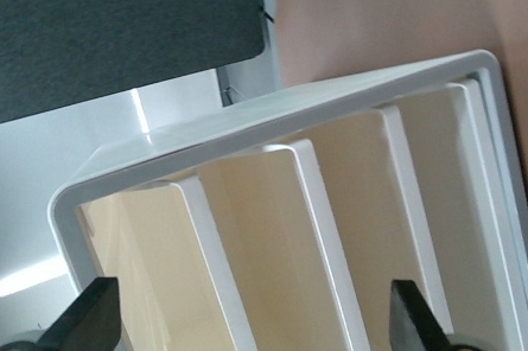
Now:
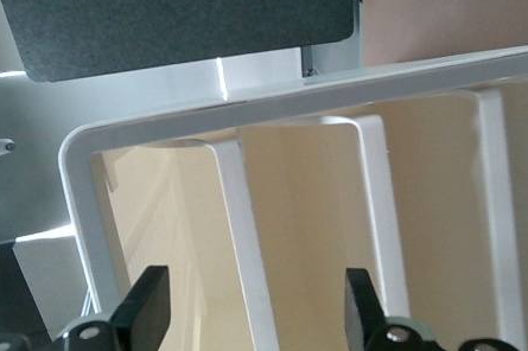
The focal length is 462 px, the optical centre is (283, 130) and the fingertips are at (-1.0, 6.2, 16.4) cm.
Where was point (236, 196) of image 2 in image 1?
[203, 222]
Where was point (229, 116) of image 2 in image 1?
[189, 157]
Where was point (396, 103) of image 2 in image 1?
[321, 127]
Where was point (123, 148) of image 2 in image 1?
[104, 197]
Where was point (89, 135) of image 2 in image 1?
[74, 191]
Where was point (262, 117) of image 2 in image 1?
[216, 154]
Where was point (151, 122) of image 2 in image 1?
[125, 172]
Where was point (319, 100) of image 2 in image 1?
[260, 134]
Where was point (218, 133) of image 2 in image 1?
[181, 172]
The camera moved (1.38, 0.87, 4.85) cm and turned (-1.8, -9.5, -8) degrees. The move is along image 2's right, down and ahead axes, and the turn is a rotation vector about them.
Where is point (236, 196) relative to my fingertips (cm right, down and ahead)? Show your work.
Match in image 1: (203, 222)
Lens distortion: small
With the camera's turn undone = (203, 222) rotated by (1.8, 9.5, 8) degrees = (270, 199)
Parallax in x = 270 − 236 = 34 px
Pixels from centre = 270 − 283 = -13 px
Depth = (focal length × move right − pixels from centre × move ahead) ÷ parallax = (462 × 1.38 − (-13) × 4.85) ÷ 34 = (637.56 − (-63.05)) ÷ 34 = 700.61 ÷ 34 = 20.6 cm
Right of the camera = (x − centre x) × depth ÷ focal length = (236 − 283) × 20.6 ÷ 462 = -2.1 cm
Down from the camera = (y − centre y) × depth ÷ focal length = (196 − 130) × 20.6 ÷ 462 = 2.9 cm
Offset = (right, down, depth) − fingertips = (-2.1, 2.9, 20.6) − (-1.0, 6.2, 16.4) = (-1.1, -3.3, 4.2) cm
Between the fingers? no
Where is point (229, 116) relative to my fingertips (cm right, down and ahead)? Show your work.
Match in image 1: (189, 157)
Lens distortion: small
With the camera's turn undone = (189, 157) rotated by (1.8, 9.5, 8) degrees = (265, 134)
Parallax in x = 265 − 229 = 36 px
Pixels from centre = 265 − 283 = -18 px
Depth = (focal length × move right − pixels from centre × move ahead) ÷ parallax = (462 × 1.38 − (-18) × 4.85) ÷ 36 = (637.56 − (-87.3)) ÷ 36 = 724.86 ÷ 36 = 20.1 cm
Right of the camera = (x − centre x) × depth ÷ focal length = (229 − 283) × 20.1 ÷ 462 = -2.3 cm
Down from the camera = (y − centre y) × depth ÷ focal length = (116 − 130) × 20.1 ÷ 462 = -0.6 cm
Offset = (right, down, depth) − fingertips = (-2.3, -0.6, 20.1) − (-1.0, 6.2, 16.4) = (-1.3, -6.8, 3.7) cm
Between the fingers? no
